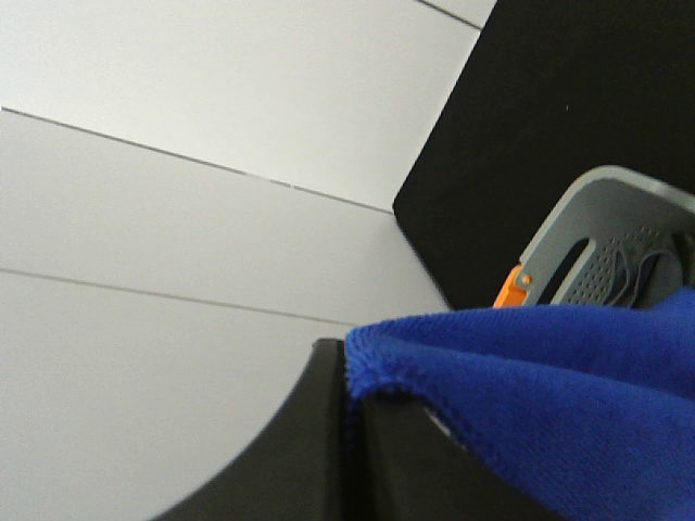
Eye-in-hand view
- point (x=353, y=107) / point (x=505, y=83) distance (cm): 27.1
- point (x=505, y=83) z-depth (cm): 86.9
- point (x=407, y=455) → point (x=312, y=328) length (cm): 64.1
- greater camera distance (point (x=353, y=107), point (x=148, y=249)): point (x=353, y=107)
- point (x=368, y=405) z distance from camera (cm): 8.8
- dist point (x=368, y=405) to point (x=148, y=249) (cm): 67.6
